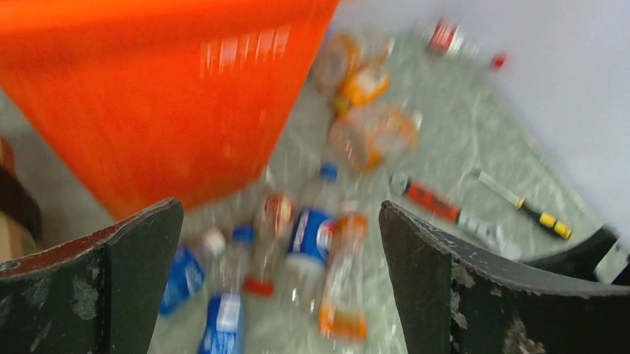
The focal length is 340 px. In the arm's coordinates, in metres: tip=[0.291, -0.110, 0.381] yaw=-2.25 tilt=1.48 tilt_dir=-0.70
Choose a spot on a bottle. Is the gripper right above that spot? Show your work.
Bottle: pixel (195, 255)
Spot straight below the gripper: (230, 320)
Offset right in the image ≈ -0.052 m
Offset up in the image ≈ 0.075 m
Image right, in the arm's axes = (cos(yaw), sin(yaw)) = (cos(-2.25), sin(-2.25)) = (-0.628, -0.778)
Image up, in the arm's axes = (-sin(yaw), cos(yaw)) = (0.778, -0.628)
Move = offset right × image right + offset up × image up = -0.052 × (-0.628, -0.778) + 0.075 × (0.778, -0.628) = (0.091, -0.007) m
Goal = tip + move = (0.291, -0.110) + (0.091, -0.007) = (0.382, -0.117) m
Distance to move = √(0.091² + (-0.007)²) = 0.091 m
Lined up (within 0.02 m)? 0.091 ≥ 0.02, so no
